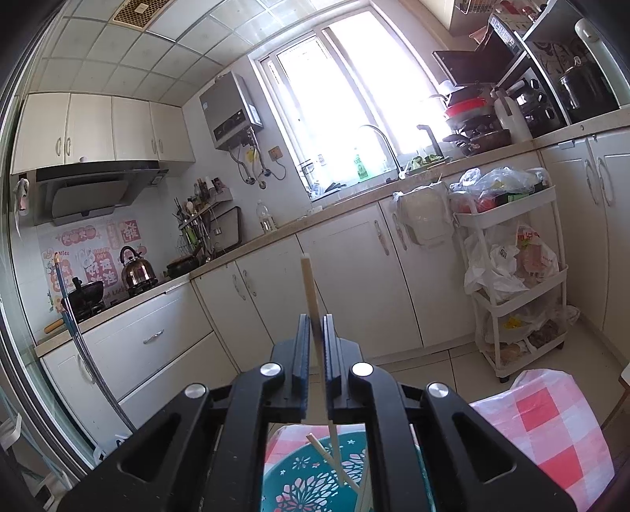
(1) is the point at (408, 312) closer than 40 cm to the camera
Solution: no
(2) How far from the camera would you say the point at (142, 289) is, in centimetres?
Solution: 118.1 cm
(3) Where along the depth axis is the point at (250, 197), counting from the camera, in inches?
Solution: 65.1 in
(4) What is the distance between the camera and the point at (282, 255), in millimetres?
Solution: 1083 mm
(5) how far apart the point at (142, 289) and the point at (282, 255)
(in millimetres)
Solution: 919 mm
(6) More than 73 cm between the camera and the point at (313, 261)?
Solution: yes
